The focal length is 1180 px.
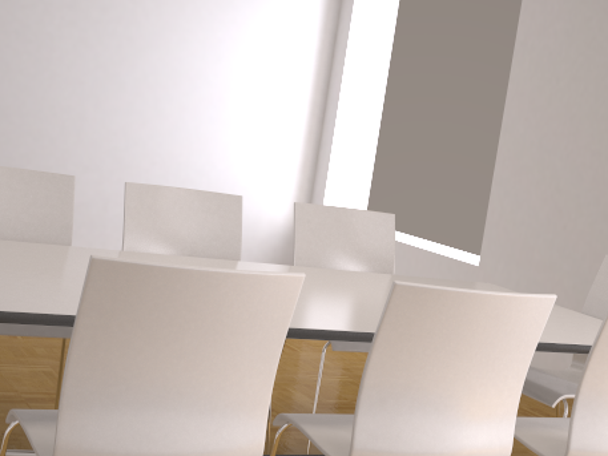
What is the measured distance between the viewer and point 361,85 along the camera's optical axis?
952 cm

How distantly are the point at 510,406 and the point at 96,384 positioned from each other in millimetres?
1078

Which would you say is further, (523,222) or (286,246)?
(286,246)

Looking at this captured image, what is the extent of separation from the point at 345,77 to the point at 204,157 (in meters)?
1.29

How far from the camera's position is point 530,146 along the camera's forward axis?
23.2ft

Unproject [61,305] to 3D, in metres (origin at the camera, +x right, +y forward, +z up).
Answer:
(-0.59, 2.95, -0.19)

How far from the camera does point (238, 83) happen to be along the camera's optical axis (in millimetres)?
9332

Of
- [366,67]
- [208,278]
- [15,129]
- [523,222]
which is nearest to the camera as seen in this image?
[208,278]

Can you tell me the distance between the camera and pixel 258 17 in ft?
30.6

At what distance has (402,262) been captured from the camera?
27.3 feet

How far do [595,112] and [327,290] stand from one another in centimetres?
322

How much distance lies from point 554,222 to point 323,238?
236cm

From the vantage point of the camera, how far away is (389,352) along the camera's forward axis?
2.78 meters

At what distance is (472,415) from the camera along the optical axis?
2920 millimetres

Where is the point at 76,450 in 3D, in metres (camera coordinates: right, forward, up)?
(-0.47, 2.52, -0.46)

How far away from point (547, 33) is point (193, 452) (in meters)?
5.03

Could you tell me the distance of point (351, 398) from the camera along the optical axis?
5.59 m

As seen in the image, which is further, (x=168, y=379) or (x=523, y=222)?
(x=523, y=222)

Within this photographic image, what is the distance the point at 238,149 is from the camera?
9.41m

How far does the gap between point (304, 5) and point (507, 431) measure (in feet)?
22.6

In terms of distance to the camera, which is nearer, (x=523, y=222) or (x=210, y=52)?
(x=523, y=222)

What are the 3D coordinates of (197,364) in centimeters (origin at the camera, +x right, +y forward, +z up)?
(-23, 258, -30)

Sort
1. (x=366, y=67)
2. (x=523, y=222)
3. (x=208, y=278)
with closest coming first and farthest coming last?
(x=208, y=278), (x=523, y=222), (x=366, y=67)
